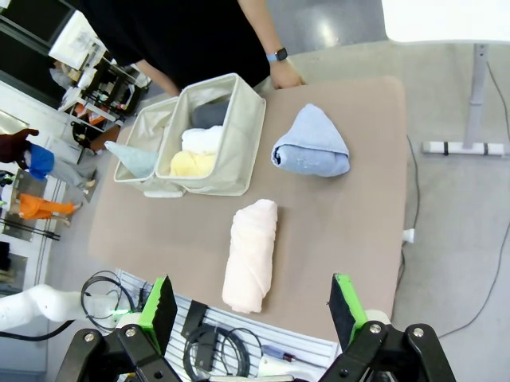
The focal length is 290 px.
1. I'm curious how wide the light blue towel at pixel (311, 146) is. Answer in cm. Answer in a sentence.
The light blue towel at pixel (311, 146) has a width of 14.0 centimeters.
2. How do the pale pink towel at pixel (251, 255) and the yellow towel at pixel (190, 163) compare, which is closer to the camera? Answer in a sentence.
Out of the pale pink towel at pixel (251, 255) and the yellow towel at pixel (190, 163), closest to the camera is the pale pink towel.
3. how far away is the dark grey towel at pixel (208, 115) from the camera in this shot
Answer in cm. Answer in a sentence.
From the viewpoint of this photo, the dark grey towel at pixel (208, 115) is 77.5 centimeters away.
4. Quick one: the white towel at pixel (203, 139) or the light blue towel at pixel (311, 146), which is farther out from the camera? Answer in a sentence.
As for the light blue towel at pixel (311, 146) and the white towel at pixel (203, 139), the farther away is the white towel.
